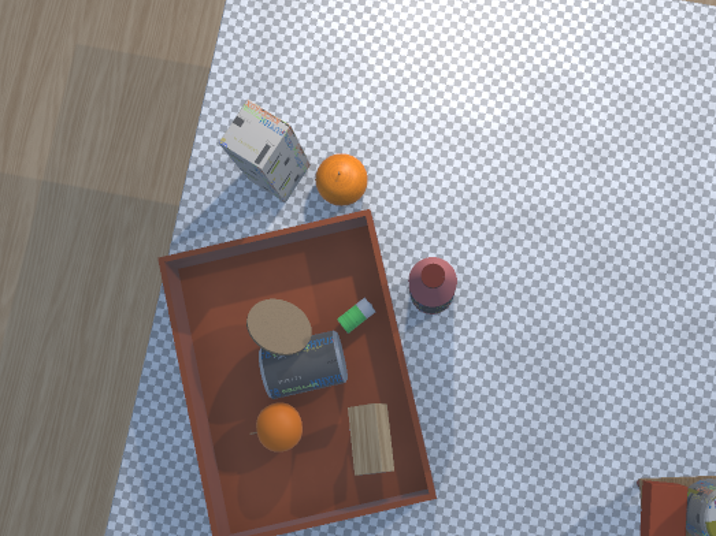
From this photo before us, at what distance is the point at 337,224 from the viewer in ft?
4.35

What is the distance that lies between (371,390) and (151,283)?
0.99 m

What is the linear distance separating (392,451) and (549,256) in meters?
0.36

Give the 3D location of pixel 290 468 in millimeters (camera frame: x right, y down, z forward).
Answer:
(-94, 282, 1340)

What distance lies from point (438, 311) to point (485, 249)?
12.1cm

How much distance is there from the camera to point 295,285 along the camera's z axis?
4.508 feet

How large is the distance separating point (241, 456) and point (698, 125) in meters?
0.81

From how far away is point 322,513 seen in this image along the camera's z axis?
1.33m

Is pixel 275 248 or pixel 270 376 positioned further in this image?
pixel 275 248

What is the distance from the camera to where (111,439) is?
2159 millimetres

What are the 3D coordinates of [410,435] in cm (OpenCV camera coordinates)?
(7.3, 23.6, 133.4)

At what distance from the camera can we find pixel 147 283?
220.1 centimetres

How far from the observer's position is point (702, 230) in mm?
1346

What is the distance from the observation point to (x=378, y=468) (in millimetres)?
1246

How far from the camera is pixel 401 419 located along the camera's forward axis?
1.34 m
